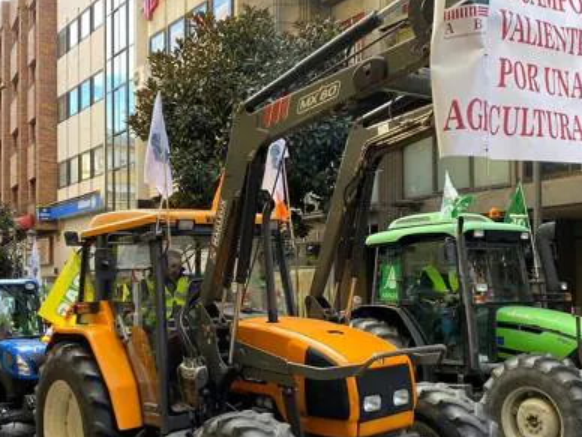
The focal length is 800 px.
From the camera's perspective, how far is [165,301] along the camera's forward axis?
5.76 m

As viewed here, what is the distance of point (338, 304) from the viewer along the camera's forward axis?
22.2ft

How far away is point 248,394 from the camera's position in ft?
17.9

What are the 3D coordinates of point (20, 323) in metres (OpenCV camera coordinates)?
(-3.82, 1.48, 11.19)

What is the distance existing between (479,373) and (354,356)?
3.85m

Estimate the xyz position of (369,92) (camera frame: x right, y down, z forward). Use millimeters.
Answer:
(447, -716, 4614)

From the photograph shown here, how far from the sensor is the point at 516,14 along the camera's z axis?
4426 millimetres

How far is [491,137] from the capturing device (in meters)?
4.28

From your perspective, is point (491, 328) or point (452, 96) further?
point (491, 328)

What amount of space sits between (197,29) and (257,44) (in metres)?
1.57

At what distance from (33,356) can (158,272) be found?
15.5 ft

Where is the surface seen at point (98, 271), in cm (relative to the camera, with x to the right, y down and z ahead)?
(-157, 43, 649)

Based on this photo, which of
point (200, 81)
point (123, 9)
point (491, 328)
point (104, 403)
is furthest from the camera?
point (123, 9)

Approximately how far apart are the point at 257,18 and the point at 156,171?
9.69 meters

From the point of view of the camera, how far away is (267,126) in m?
5.16

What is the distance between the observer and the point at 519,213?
410 inches

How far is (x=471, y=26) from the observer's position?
419 centimetres

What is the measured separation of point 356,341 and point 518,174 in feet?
36.3

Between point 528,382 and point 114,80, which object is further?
point 114,80

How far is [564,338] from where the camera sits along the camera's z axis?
801 cm

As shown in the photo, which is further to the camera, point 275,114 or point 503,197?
point 503,197

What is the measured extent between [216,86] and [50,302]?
7.01 metres

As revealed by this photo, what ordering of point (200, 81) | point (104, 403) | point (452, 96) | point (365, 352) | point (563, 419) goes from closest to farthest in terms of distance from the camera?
1. point (452, 96)
2. point (365, 352)
3. point (104, 403)
4. point (563, 419)
5. point (200, 81)
